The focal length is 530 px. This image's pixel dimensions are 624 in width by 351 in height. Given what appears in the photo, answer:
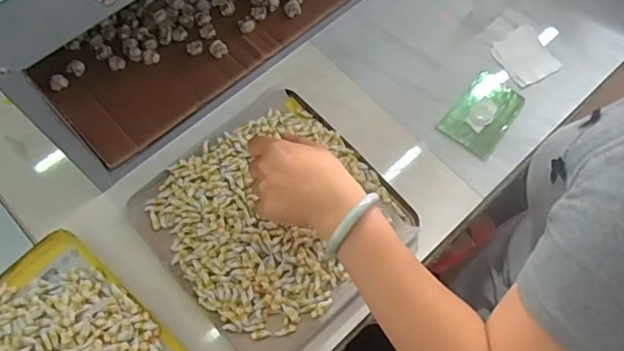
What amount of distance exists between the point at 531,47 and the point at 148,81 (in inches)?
18.91

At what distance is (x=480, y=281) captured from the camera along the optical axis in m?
0.645

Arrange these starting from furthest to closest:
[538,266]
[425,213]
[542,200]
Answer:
[425,213] > [542,200] > [538,266]

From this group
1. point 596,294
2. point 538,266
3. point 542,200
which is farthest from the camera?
point 542,200

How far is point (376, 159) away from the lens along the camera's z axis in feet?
1.985

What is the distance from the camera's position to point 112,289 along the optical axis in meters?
0.546

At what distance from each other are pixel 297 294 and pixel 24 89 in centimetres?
30.9

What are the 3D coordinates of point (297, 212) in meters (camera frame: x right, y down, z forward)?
(-0.013, 0.032, 0.450)

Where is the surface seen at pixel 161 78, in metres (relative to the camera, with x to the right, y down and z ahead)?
(-0.178, -0.115, 0.634)

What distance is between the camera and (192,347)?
524 millimetres

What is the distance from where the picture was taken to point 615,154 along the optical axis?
1.239 feet

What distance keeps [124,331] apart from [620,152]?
464mm

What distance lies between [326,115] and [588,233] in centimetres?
33.9

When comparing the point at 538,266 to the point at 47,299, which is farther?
the point at 47,299

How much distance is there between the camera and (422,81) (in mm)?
650

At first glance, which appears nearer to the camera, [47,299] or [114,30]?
[47,299]

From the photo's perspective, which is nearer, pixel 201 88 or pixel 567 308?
pixel 567 308

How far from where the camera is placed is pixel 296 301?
21.32 inches

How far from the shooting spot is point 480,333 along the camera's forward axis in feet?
1.361

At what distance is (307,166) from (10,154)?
371 mm

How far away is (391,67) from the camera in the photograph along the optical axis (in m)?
0.663

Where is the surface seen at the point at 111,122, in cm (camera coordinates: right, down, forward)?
(-22.9, -6.1, 61.1)

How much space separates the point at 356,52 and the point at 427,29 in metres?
0.099
